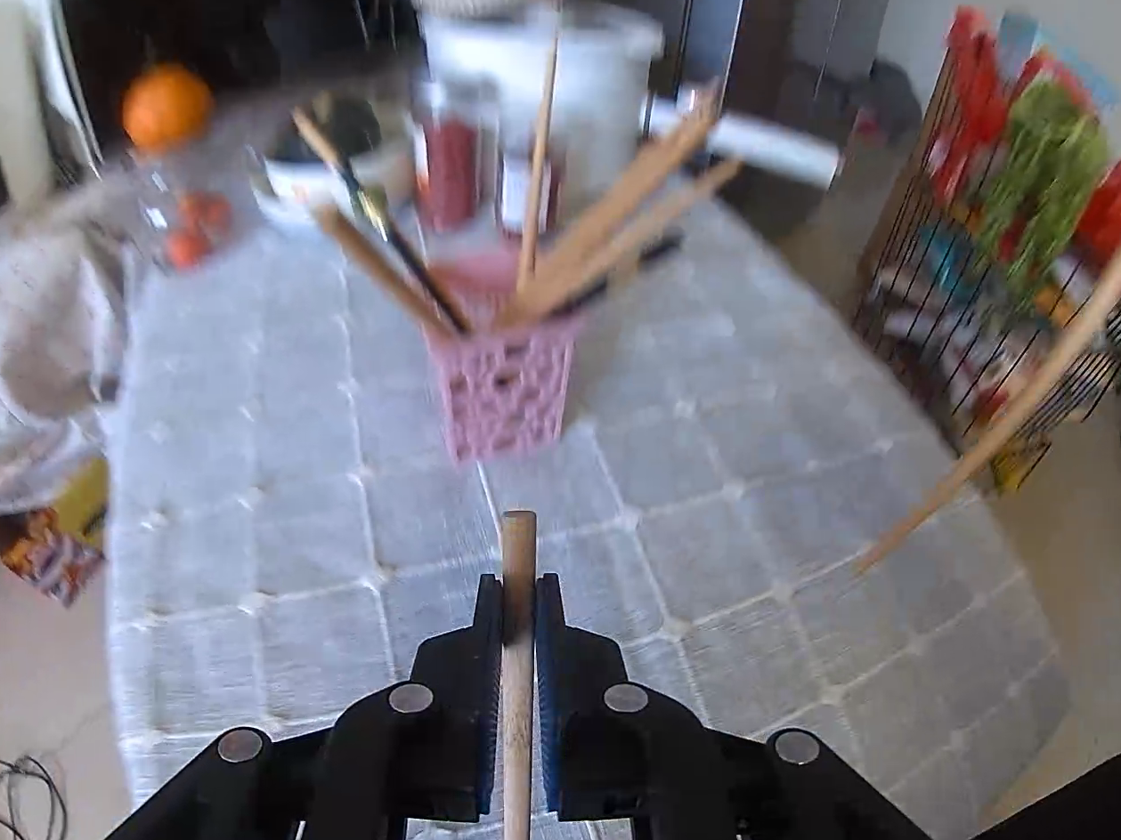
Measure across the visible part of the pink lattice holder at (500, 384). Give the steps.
Actual size ≈ 12.0 cm
Opposite edges: (491, 255), (527, 451)
Size in pixels = sqrt((527 - 491)^2 + (451 - 255)^2) = 199 px
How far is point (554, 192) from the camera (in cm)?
42.2
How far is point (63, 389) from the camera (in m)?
0.478
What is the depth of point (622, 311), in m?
0.419
